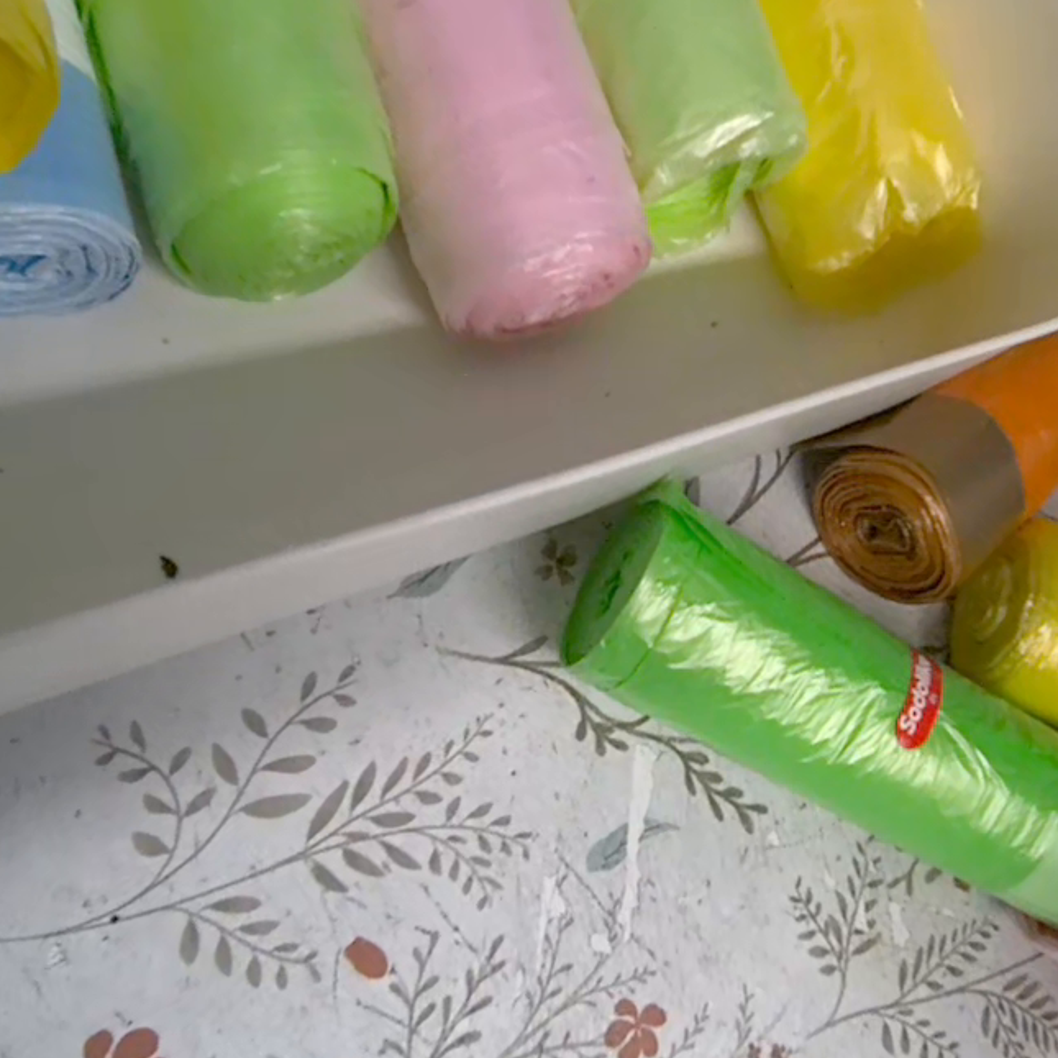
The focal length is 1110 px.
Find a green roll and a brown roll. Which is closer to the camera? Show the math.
Green roll: pixel (711, 637), depth ≈ 22.9 cm
Brown roll: pixel (929, 479), depth ≈ 25.9 cm
Comparison: 22.9 < 25.9
Answer: green roll
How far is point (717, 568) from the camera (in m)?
0.231
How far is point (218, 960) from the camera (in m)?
0.215
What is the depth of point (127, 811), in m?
0.213
